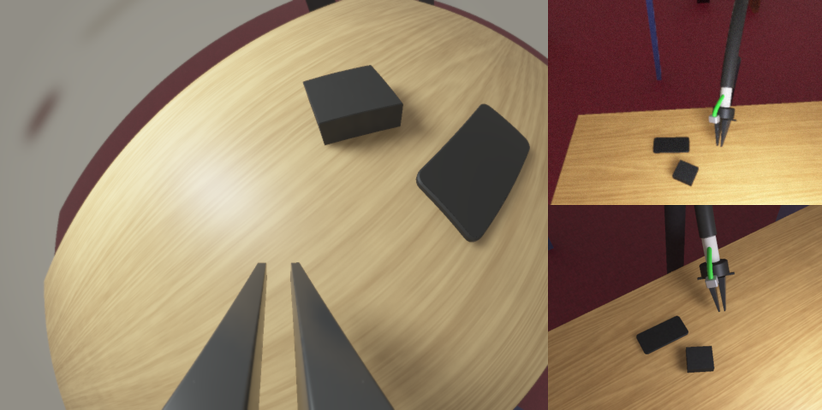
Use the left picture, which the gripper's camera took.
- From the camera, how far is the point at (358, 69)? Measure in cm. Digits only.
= 16.8
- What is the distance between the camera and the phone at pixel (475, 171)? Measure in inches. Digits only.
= 4.5
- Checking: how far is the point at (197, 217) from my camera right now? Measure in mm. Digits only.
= 202
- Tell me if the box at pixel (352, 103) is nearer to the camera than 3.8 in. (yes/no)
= no
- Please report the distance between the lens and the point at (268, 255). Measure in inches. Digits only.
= 6.3
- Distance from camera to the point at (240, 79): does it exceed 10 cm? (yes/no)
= yes
